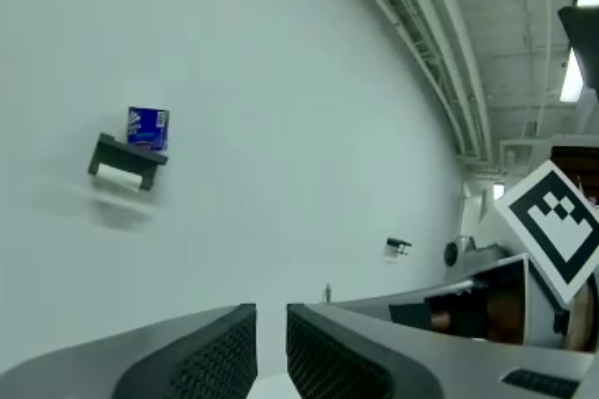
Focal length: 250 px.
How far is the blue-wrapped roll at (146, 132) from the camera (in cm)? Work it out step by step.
Actual size: about 9.3 cm
Endpoints: (145, 148), (148, 108)
Apparent size = sqrt((148 - 145)^2 + (148 - 108)^2) = 40 px
Distance = focal length * actual size / apparent size = 250 * 9.3 / 40 = 58.1 cm
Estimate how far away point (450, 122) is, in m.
2.776
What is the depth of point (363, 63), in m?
1.329
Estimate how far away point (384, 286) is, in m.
1.716
